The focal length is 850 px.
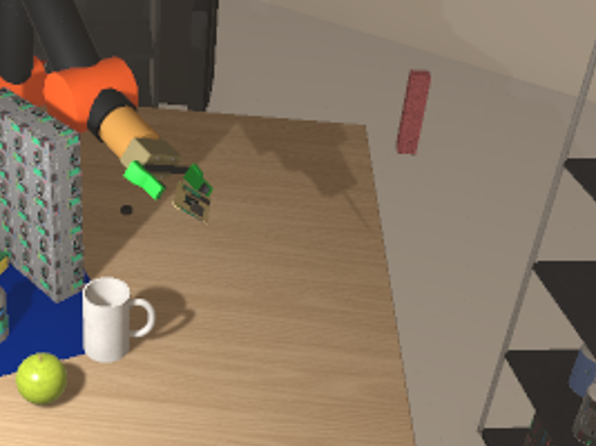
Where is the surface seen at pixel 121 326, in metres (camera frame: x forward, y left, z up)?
(1.171, 0.244, -0.145)

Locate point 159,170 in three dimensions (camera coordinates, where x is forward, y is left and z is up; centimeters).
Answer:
(119.9, 19.7, 7.4)

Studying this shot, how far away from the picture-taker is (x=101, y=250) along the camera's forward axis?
1404 millimetres

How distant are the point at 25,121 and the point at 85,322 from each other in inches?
11.73

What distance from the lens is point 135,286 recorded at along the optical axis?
4.393ft

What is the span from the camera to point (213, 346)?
49.22 inches

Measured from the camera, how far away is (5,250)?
52.78 inches

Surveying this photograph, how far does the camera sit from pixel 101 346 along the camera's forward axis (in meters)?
1.177

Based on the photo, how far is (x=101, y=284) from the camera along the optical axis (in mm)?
1192

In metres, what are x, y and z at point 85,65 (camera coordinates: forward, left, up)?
(1.241, 0.317, 0.236)

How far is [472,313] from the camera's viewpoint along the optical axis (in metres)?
2.636

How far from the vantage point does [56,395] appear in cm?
109.7

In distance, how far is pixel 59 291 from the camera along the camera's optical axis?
127.2 centimetres
